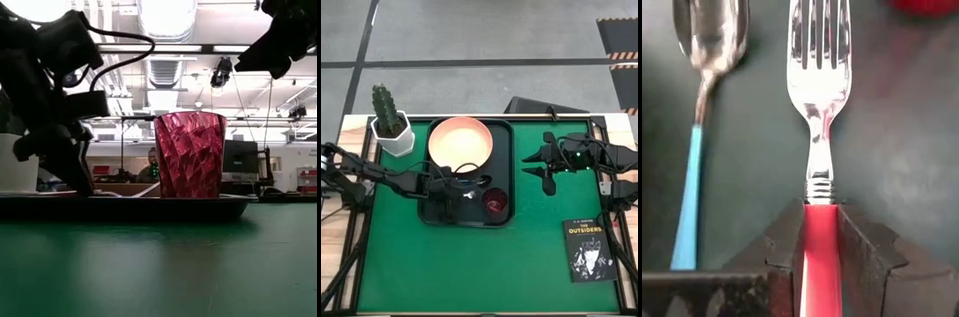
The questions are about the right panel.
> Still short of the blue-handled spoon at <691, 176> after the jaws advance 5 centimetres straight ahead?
no
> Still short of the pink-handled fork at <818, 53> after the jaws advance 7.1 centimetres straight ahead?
no
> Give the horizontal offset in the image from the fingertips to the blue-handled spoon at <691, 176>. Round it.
6 centimetres to the left
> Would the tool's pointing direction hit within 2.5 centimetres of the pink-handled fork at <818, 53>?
no
